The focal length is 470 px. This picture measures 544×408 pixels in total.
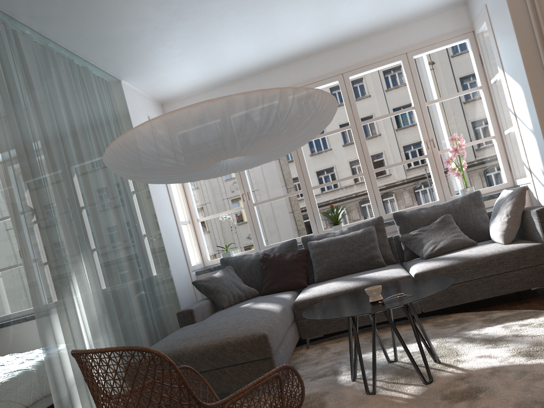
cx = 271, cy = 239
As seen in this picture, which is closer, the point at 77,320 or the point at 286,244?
the point at 77,320

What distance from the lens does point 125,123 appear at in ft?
14.4

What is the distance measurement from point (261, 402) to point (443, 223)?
2396 millimetres

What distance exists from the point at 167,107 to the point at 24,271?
332cm

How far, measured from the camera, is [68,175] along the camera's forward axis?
10.7 feet

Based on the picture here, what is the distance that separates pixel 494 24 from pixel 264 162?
107 inches

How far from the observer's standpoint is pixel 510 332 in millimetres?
2849

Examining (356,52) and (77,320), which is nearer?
(77,320)

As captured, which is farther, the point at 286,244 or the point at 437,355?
the point at 286,244

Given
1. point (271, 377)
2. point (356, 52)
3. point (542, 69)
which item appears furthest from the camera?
point (356, 52)

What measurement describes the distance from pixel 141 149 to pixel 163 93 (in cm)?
301

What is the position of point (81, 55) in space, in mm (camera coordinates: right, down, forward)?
(-1559, -1505, 3846)

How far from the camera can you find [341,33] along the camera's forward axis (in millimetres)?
4795

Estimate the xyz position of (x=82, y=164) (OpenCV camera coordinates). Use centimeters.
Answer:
(-140, -55, 347)

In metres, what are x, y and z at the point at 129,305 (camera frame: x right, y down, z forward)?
(-1.09, 0.51, 3.61)

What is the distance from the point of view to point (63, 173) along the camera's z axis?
3.21 metres

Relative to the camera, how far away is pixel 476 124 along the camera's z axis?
49.9 m

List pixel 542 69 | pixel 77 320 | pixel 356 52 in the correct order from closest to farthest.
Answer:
pixel 77 320 → pixel 542 69 → pixel 356 52

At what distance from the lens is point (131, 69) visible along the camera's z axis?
14.3 feet

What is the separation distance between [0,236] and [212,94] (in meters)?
3.38

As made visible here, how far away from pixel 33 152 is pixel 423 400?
2672mm

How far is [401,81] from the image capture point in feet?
181

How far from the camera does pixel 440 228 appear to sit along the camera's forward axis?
4.17m
